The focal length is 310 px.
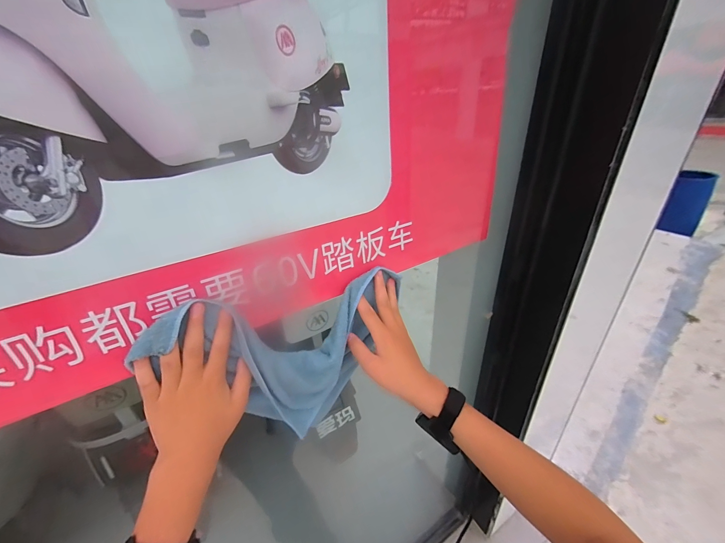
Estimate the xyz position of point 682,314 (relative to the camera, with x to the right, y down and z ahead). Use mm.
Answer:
(1873, 254, 1806)

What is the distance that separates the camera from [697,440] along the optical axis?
1485mm

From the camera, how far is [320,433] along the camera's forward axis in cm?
115.5

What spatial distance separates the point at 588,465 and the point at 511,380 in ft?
3.113

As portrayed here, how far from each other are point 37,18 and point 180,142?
110mm

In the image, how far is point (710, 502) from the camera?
133.7cm

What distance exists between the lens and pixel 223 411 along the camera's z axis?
35.3cm

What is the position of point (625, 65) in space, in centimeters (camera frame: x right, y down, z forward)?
(38.7, -30.3, 45.4)

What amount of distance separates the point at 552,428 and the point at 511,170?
139.7 centimetres

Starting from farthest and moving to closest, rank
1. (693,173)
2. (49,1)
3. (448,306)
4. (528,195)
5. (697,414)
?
(693,173) → (697,414) → (448,306) → (528,195) → (49,1)

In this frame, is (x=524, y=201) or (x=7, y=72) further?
(x=524, y=201)

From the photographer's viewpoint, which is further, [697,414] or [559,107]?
[697,414]

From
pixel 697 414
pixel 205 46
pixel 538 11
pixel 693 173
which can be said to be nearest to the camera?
pixel 205 46

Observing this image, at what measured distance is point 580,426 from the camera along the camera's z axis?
147.4 centimetres

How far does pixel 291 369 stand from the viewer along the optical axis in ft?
1.328

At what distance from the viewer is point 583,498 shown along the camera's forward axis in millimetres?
349

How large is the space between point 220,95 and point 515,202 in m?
0.560

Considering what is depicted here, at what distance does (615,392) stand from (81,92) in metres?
2.134

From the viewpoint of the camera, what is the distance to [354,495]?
119.9 centimetres

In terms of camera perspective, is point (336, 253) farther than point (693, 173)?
No

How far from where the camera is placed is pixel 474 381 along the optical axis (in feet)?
2.898

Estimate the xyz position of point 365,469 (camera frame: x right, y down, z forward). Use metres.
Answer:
(0.012, 0.800, 1.246)

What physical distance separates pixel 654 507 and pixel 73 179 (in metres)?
2.032
